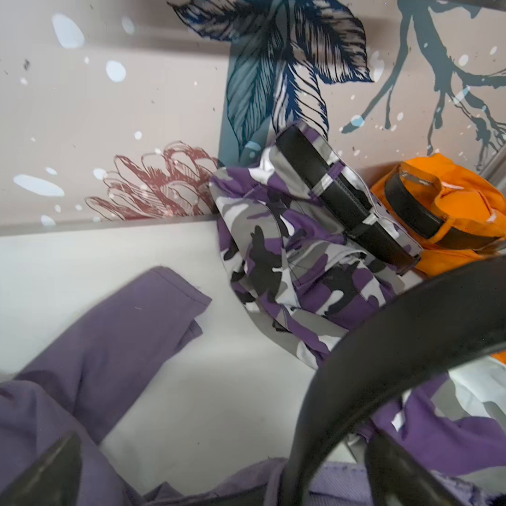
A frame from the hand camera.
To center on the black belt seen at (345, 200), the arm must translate right.
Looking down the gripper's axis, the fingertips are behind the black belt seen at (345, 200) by 34.1 centimeters.
